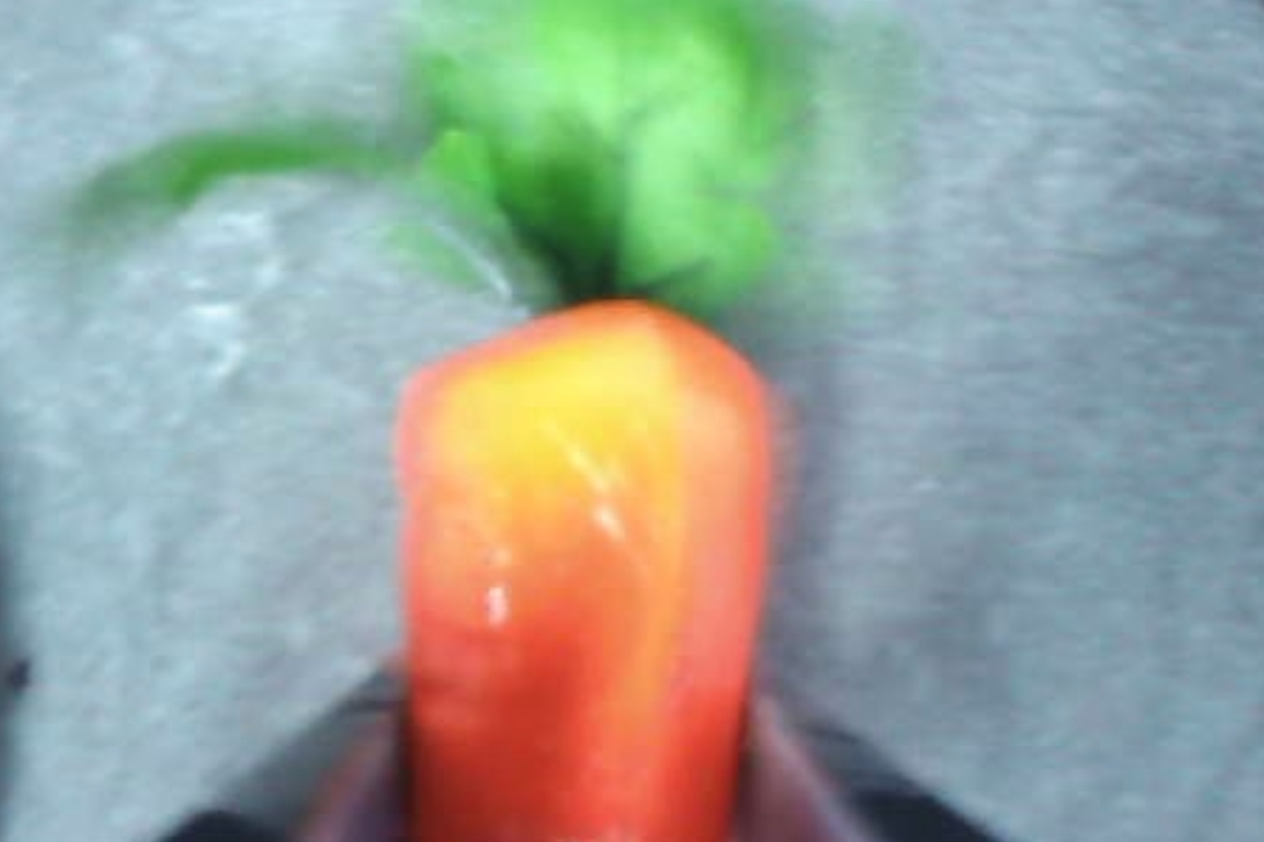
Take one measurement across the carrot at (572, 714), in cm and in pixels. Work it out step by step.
Real span ~ 3.3 cm
Endpoints: (405, 714), (747, 714)
Span in pixels = 747 - 405 = 342 px
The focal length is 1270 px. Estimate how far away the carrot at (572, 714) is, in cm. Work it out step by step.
Distance = focal length * real span / span in pixels = 1270 * 3.3 / 342 = 12.3 cm
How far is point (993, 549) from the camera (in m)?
0.150
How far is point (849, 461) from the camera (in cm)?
15.3
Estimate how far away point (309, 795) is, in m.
0.104
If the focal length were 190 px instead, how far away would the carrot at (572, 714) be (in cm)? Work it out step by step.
Distance = focal length * real span / span in pixels = 190 * 3.3 / 342 = 1.8 cm
